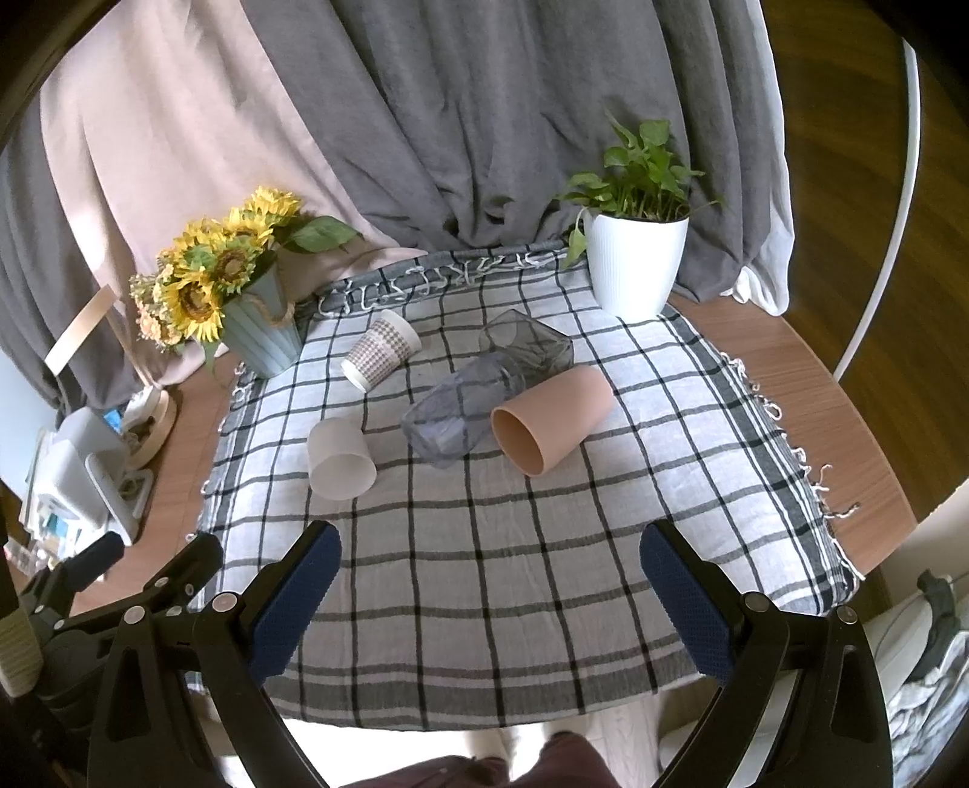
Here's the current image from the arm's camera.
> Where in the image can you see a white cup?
x=340, y=458
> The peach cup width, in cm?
6.7
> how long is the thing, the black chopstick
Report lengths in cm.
no black chopstick in view
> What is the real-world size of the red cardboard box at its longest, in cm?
not in the image
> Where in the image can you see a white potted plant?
x=636, y=261
